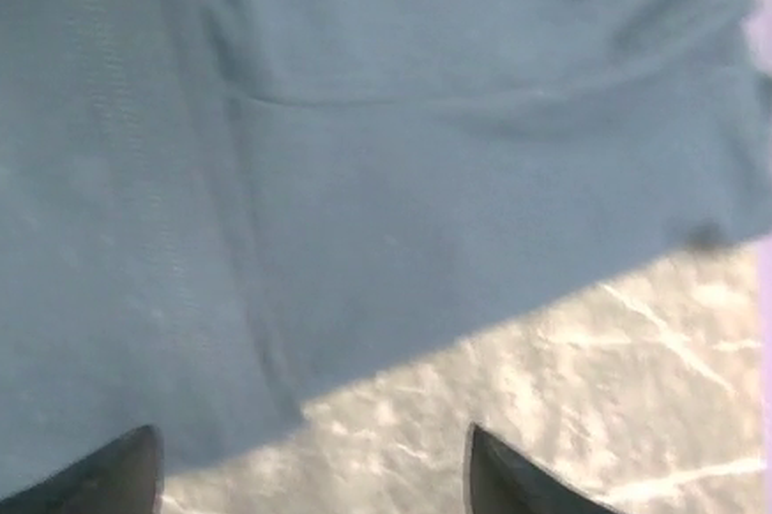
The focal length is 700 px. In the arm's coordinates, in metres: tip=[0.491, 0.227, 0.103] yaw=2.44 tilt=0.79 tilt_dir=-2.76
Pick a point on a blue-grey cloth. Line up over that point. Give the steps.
Blue-grey cloth: at (90, 188)
Going straight down, the gripper lands at: (206, 369)
Offset right in the picture ≈ -0.033 m
Offset up in the picture ≈ 0.056 m
Picture right, in the arm's axes = (cos(yaw), sin(yaw)) = (cos(2.44), sin(2.44)) = (-0.764, 0.645)
Picture up, in the arm's axes = (-sin(yaw), cos(yaw)) = (-0.645, -0.764)
Move = offset right × picture right + offset up × picture up = -0.033 × (-0.764, 0.645) + 0.056 × (-0.645, -0.764) = (-0.011, -0.064) m
New position = tip + move = (0.491, 0.227) + (-0.011, -0.064) = (0.480, 0.163) m
Length of the move = √((-0.011)² + (-0.064)²) = 0.065 m
Lined up already (within 0.02 m)? 0.065 ≥ 0.02, so no
